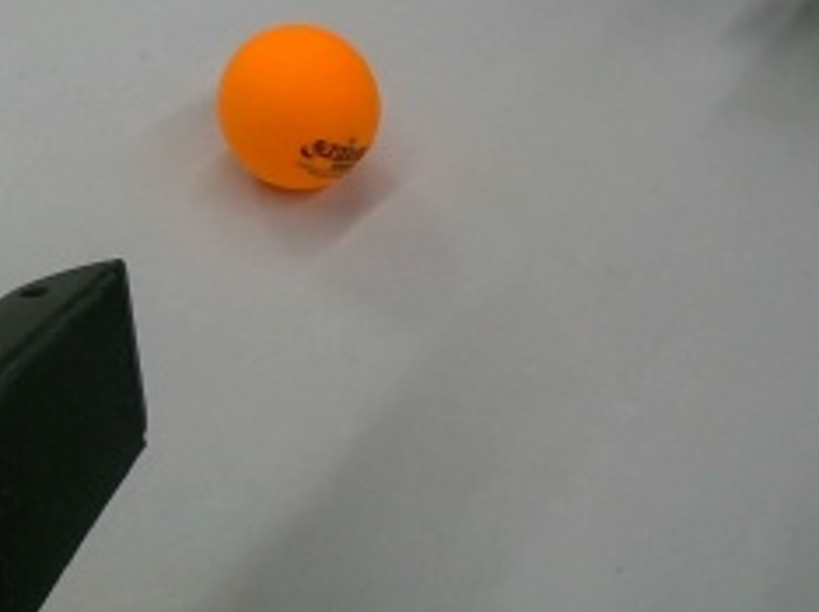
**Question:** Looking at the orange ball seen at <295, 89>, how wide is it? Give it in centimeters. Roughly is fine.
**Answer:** 4 centimeters

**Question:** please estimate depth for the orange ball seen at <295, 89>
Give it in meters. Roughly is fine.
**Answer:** 0.18 meters

